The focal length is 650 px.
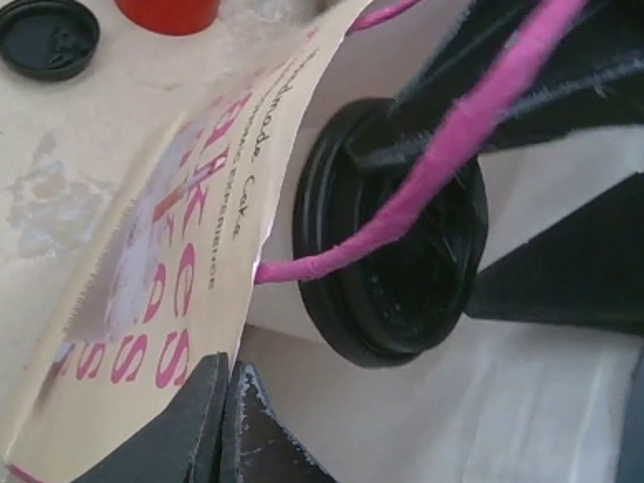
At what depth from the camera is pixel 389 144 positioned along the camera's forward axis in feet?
0.596

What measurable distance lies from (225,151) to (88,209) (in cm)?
35.6

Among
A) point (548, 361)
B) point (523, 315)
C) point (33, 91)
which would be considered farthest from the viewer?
point (33, 91)

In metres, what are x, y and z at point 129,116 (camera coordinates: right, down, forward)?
(-0.166, -0.108, 0.549)

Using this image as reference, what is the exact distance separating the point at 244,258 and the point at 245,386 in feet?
0.122

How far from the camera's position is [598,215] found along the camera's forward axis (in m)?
0.229

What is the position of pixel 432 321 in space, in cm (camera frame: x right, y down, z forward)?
(3.7, 2.7, 22.0)

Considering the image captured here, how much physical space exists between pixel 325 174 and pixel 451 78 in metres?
0.043

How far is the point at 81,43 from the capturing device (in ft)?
1.835

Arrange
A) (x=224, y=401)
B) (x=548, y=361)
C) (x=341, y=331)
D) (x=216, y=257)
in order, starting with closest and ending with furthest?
1. (x=224, y=401)
2. (x=216, y=257)
3. (x=341, y=331)
4. (x=548, y=361)

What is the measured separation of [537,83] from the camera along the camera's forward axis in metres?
0.152

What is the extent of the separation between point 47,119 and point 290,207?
0.402m

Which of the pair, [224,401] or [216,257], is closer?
[224,401]

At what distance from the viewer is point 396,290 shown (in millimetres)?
208

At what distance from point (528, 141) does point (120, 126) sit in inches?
17.65

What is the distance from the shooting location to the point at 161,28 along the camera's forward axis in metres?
0.605

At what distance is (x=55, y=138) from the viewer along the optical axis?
512mm

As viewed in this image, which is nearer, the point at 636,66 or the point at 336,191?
the point at 636,66

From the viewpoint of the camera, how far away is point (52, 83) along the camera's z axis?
0.537m

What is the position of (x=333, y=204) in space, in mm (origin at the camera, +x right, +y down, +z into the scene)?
(3, -11, 191)

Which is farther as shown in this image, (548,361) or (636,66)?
(548,361)

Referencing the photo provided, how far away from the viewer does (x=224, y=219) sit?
0.157 meters

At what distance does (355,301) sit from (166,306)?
57 mm
